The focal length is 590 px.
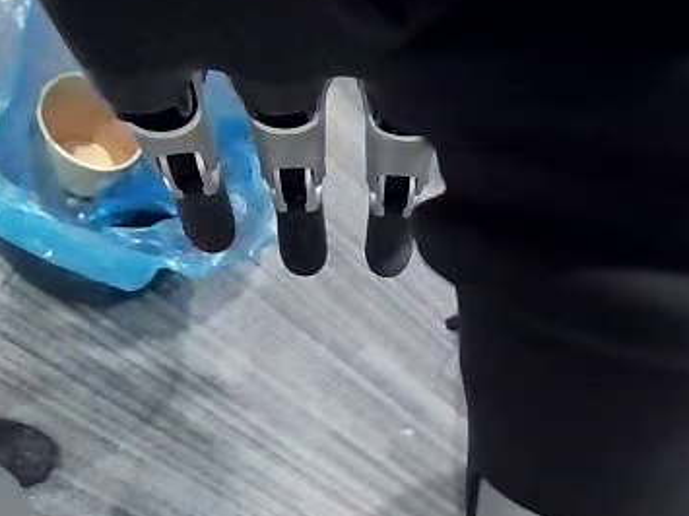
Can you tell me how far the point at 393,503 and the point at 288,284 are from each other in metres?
0.302

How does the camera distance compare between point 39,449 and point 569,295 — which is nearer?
point 569,295

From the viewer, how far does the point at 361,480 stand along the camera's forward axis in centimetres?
68.6

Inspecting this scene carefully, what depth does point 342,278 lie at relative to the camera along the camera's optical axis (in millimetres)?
729

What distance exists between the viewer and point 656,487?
0.179ft

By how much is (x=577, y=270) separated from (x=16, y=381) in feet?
2.024

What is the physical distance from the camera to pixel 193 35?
0.267 feet

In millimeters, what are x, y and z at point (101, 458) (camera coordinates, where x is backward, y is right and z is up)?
(-581, -237, -198)

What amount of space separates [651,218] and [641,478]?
0.027 meters

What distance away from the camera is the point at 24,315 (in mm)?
583

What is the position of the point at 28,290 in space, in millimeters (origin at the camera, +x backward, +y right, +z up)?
(-591, -295, -34)

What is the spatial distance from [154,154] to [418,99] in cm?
9.7

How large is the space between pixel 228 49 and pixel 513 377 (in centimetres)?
5.5

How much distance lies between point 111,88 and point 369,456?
2.116 feet

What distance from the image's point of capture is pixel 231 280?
67.3cm

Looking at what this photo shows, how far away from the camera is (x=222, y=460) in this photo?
0.626m

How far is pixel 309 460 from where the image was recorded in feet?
2.183

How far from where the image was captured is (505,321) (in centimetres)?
6.2

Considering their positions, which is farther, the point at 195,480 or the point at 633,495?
the point at 195,480

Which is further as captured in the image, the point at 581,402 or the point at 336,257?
the point at 336,257

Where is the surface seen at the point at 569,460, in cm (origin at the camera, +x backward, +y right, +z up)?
(-5.9, 2.4, -2.2)
